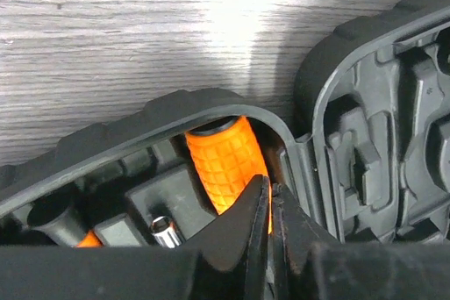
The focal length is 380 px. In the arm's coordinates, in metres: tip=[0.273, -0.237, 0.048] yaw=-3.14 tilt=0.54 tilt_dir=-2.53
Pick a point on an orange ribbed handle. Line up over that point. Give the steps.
Orange ribbed handle: pixel (225, 160)
Where the gripper would land: (232, 141)
Gap right in the image ~ -0.015 m
Gap up in the image ~ 0.017 m (as if seen from straight overhead; perspective puts the point's pixel below the landing spot)
Image right, in the arm's axes = (cos(yaw), sin(yaw)) = (cos(-3.14), sin(-3.14)) = (-1.000, -0.002)
Image up, in the arm's axes = (-sin(yaw), cos(yaw)) = (0.002, -1.000)
Move = gap right * image right + gap up * image up = -0.015 * (-1.000, -0.002) + 0.017 * (0.002, -1.000) = (0.015, -0.017) m
New position = tip + move = (0.273, -0.237) + (0.015, -0.017) = (0.288, -0.254) m
Length of the move = sqrt(0.015**2 + (-0.017)**2) = 0.023 m
Already lined up (within 0.02 m)? 0.023 >= 0.02, so no
